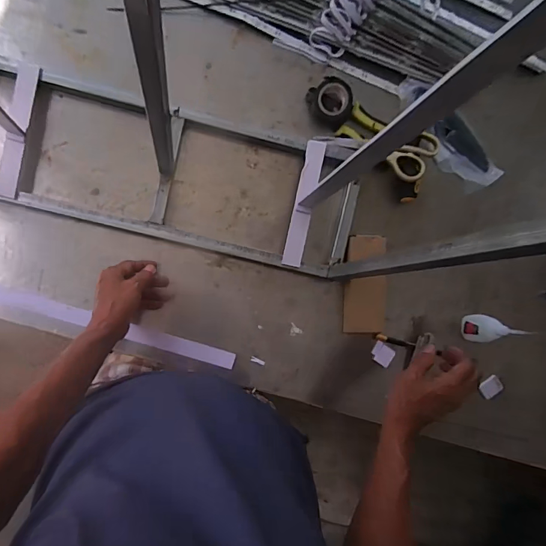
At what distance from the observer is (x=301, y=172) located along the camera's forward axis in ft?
2.169

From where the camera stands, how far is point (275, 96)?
0.673 m

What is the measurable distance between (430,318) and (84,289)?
58.2cm

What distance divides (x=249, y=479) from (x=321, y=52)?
64.8 centimetres

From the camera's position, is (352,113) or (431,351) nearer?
(431,351)

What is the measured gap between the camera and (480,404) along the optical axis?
71.6cm

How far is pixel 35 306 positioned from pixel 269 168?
43.2 centimetres

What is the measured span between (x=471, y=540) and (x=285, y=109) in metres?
1.648

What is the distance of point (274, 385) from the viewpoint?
2.133 feet

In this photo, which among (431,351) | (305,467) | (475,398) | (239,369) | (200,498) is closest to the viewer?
(200,498)

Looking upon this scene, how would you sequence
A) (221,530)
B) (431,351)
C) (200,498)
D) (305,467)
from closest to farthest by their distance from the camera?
(221,530) → (200,498) → (305,467) → (431,351)

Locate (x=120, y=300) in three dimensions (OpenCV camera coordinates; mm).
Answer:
(-204, 39, 495)

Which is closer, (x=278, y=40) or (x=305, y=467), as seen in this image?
(x=305, y=467)

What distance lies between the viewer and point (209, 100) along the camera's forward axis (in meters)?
0.652

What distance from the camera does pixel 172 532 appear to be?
0.227m

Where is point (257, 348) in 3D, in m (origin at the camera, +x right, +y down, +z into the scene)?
(-0.030, 0.130, 0.646)

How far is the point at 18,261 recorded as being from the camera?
57.1 centimetres

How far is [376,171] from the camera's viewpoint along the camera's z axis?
684 mm

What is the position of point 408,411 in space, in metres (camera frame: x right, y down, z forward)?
(0.170, 0.185, 0.520)

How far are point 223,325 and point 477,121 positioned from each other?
565mm

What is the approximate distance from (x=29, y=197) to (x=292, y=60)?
460 millimetres

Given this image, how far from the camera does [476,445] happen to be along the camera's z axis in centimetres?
71.5

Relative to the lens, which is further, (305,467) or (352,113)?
(352,113)
